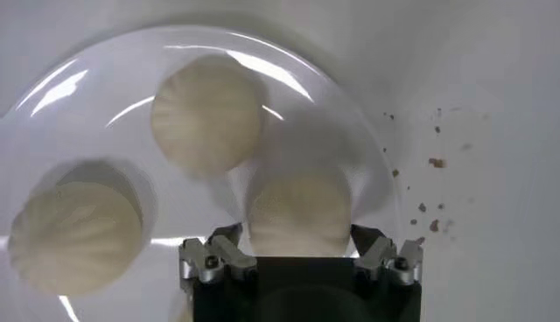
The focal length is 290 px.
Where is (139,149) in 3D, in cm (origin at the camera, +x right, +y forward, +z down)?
(-11.5, 23.2, -1.2)

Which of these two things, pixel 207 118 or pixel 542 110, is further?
pixel 542 110

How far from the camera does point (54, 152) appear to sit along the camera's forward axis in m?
0.22

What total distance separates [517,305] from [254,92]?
1.018 ft

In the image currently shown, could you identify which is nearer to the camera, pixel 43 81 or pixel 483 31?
pixel 43 81

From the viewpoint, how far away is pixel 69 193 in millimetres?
201

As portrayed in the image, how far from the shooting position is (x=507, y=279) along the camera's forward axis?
0.881ft

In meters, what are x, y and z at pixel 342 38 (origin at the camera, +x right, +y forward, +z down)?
(0.051, 0.251, -0.110)

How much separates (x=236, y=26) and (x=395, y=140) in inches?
6.58

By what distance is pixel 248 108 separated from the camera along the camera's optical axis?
221 mm

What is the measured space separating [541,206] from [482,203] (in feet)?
0.20

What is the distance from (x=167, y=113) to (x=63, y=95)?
78 millimetres

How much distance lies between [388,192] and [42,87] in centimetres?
27.4

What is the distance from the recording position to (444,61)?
0.853 feet

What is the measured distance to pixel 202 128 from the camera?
0.21 metres

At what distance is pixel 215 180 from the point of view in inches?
9.38

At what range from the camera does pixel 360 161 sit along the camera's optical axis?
240 millimetres

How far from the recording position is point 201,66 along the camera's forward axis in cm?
22.2

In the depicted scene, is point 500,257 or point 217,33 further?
point 500,257

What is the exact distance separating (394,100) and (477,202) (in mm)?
122

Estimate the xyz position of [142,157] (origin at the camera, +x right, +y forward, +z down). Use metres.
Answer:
(-0.114, 0.233, -0.006)
